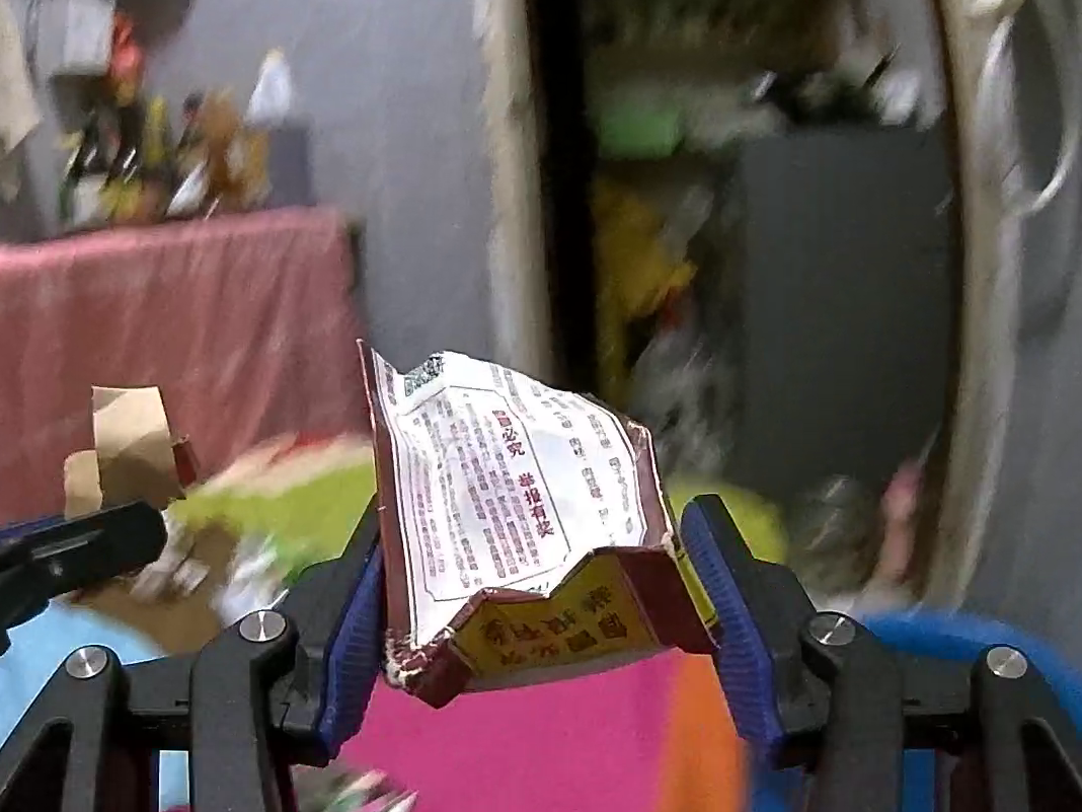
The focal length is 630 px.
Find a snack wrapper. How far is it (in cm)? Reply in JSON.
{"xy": [532, 555], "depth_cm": 9.1}
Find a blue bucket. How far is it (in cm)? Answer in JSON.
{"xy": [959, 637], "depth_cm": 35.6}
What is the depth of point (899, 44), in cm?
130.4
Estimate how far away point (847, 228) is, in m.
1.090
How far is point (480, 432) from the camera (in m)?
0.108
